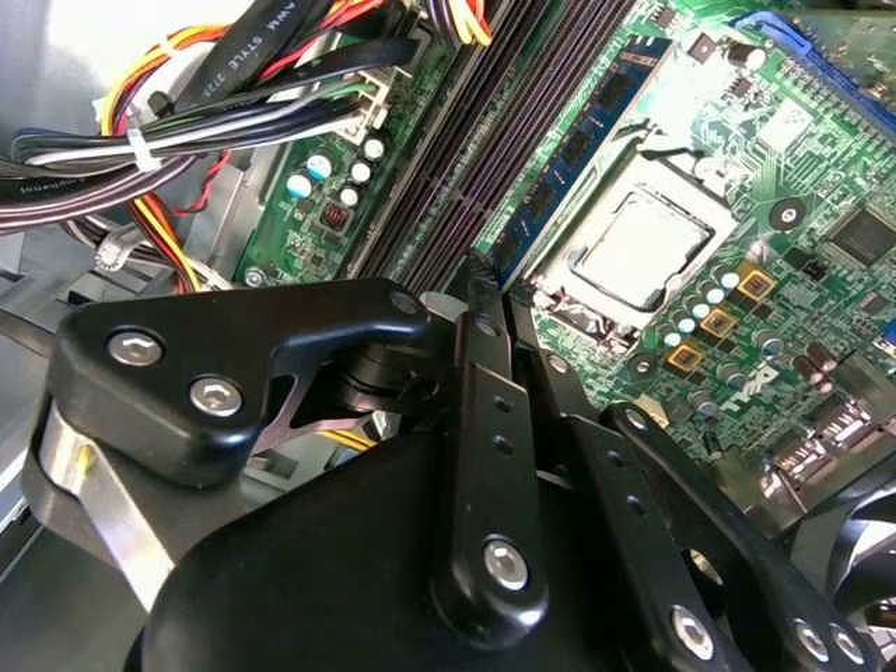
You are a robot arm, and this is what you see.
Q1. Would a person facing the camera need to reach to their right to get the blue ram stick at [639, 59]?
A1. no

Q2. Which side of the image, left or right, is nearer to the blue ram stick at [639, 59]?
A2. right

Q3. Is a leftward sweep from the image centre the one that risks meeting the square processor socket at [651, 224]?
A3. no

